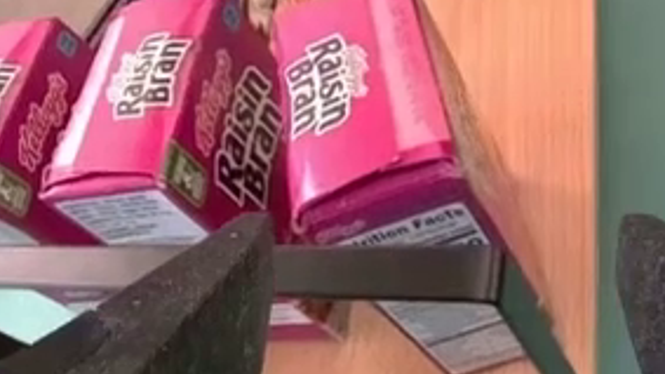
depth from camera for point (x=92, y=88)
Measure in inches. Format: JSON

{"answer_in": 9.1}

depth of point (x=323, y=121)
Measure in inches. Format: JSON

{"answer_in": 7.2}

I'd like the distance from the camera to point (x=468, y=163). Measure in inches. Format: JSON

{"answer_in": 7.3}

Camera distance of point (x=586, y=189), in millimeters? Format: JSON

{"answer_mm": 281}

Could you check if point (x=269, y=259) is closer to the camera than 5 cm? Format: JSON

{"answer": false}

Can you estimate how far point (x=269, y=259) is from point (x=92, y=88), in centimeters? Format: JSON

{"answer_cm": 14.6}

